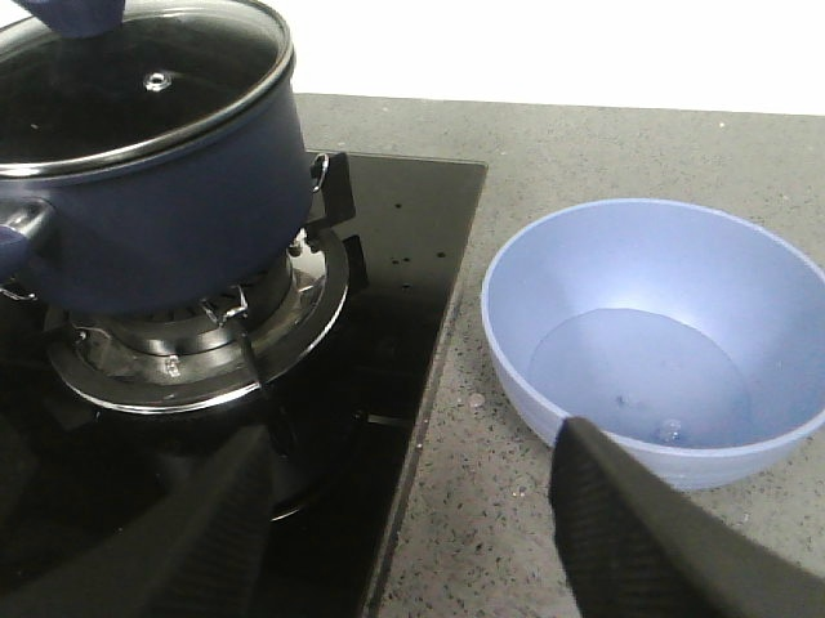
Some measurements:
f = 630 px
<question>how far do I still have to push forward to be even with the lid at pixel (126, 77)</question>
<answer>The lid at pixel (126, 77): 0.190 meters.</answer>
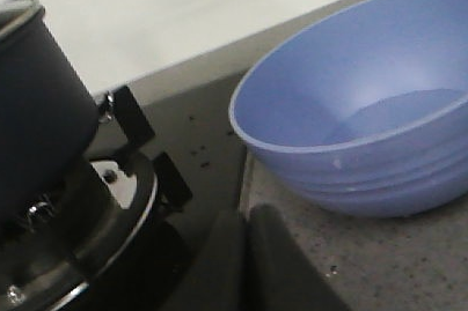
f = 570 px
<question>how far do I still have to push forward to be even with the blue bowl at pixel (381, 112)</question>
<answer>The blue bowl at pixel (381, 112): 0.218 meters.</answer>
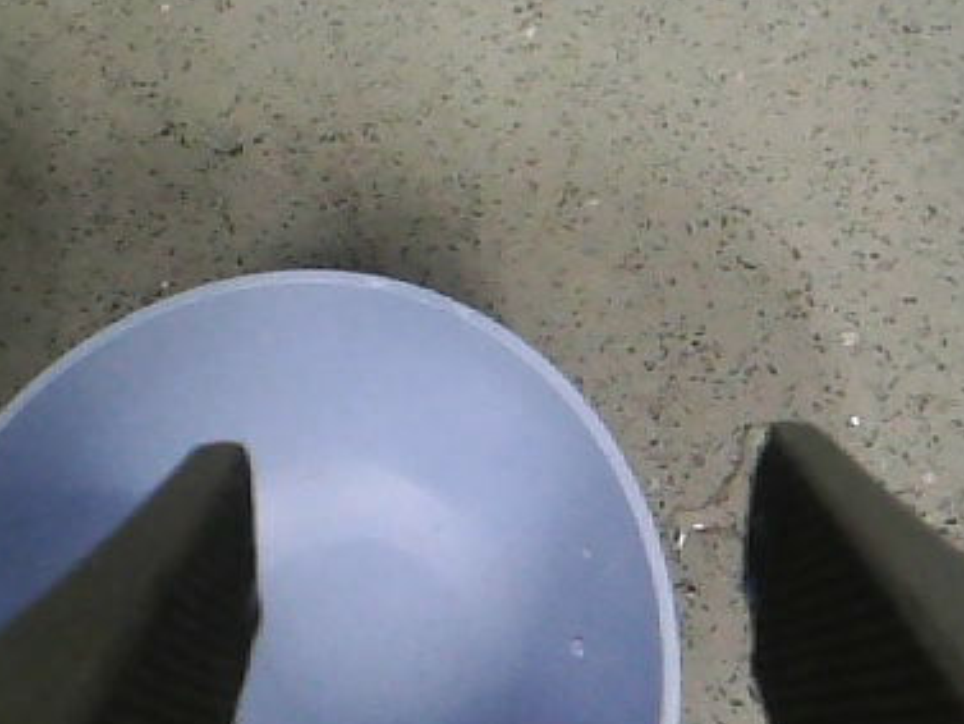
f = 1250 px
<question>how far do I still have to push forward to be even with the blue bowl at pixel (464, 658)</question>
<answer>The blue bowl at pixel (464, 658): 0.136 meters.</answer>
